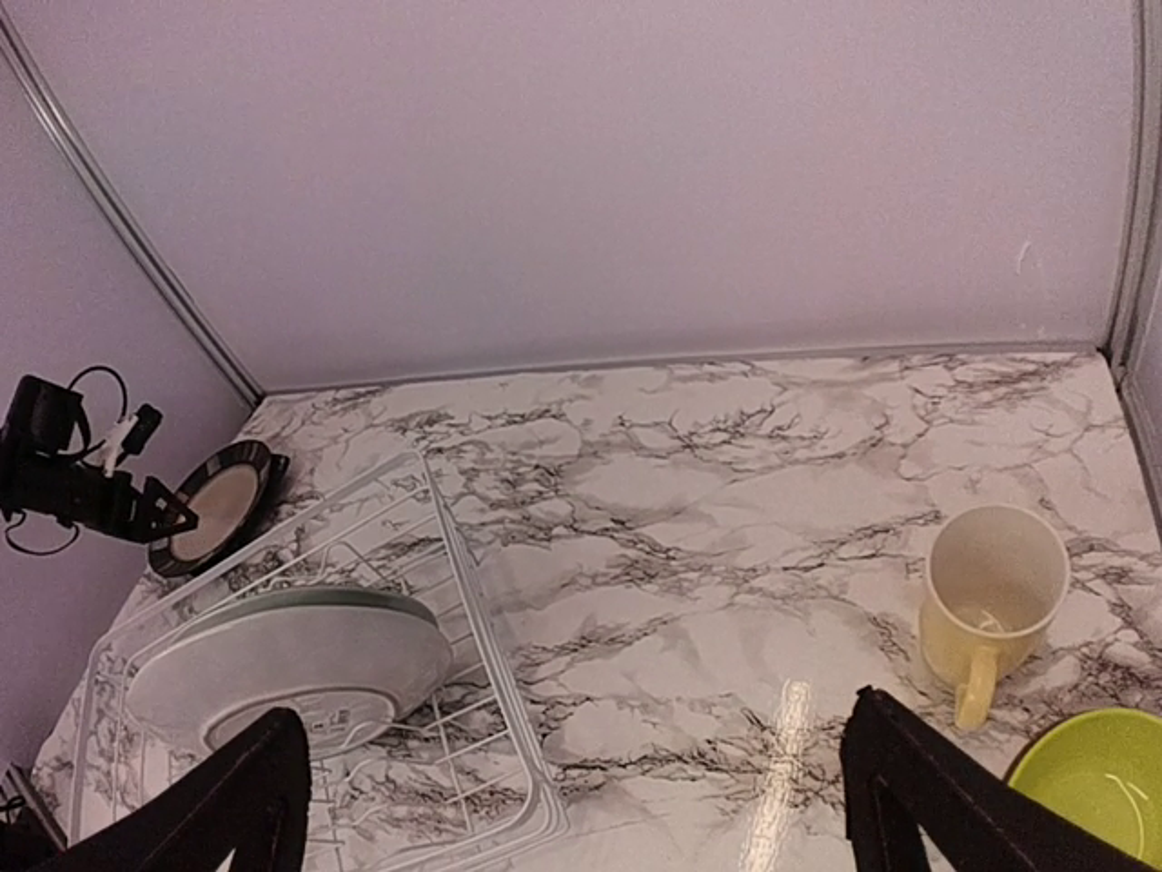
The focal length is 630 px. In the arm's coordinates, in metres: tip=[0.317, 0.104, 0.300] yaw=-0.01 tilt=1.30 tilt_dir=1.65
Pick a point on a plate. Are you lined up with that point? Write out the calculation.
Plate: at (349, 658)
Spot straight below the gripper: below the picture
Gap right in the picture ≈ -0.181 m
Gap up in the picture ≈ 0.117 m
Picture right, in the arm's axes = (cos(yaw), sin(yaw)) = (cos(-0.01), sin(-0.01)) = (1.000, -0.010)
Picture up, in the arm's axes = (-sin(yaw), cos(yaw)) = (0.010, 1.000)
Move = gap right · picture right + gap up · picture up = -0.181 · (1.000, -0.010) + 0.117 · (0.010, 1.000) = (-0.180, 0.119) m
New position = tip + move = (0.317, 0.104) + (-0.180, 0.119) = (0.137, 0.223) m
Distance to move = √((-0.180)² + 0.119²) = 0.216 m
Lined up (within 0.02 m)? 0.216 ≥ 0.02, so no
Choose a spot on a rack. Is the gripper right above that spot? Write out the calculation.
Rack: at (449, 791)
Spot straight below the gripper: below the picture
Gap right in the picture ≈ -0.196 m
Gap up in the picture ≈ 0.083 m
Picture right, in the arm's axes = (cos(yaw), sin(yaw)) = (cos(-0.01), sin(-0.01)) = (1.000, -0.010)
Picture up, in the arm's axes = (-sin(yaw), cos(yaw)) = (0.010, 1.000)
Move = gap right · picture right + gap up · picture up = -0.196 · (1.000, -0.010) + 0.083 · (0.010, 1.000) = (-0.195, 0.085) m
New position = tip + move = (0.317, 0.104) + (-0.195, 0.085) = (0.122, 0.189) m
Distance to move = √((-0.195)² + 0.085²) = 0.213 m
Lined up (within 0.02 m)? 0.213 ≥ 0.02, so no
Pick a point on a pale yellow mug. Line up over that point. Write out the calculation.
Pale yellow mug: at (999, 562)
Spot straight below the gripper: below the picture
Gap right in the picture ≈ 0.181 m
Gap up in the picture ≈ 0.129 m
Picture right, in the arm's axes = (cos(yaw), sin(yaw)) = (cos(-0.01), sin(-0.01)) = (1.000, -0.010)
Picture up, in the arm's axes = (-sin(yaw), cos(yaw)) = (0.010, 1.000)
Move = gap right · picture right + gap up · picture up = 0.181 · (1.000, -0.010) + 0.129 · (0.010, 1.000) = (0.182, 0.127) m
New position = tip + move = (0.317, 0.104) + (0.182, 0.127) = (0.499, 0.231) m
Distance to move = √(0.182² + 0.127²) = 0.222 m
Lined up before moving (within 0.02 m)? 0.222 ≥ 0.02, so no
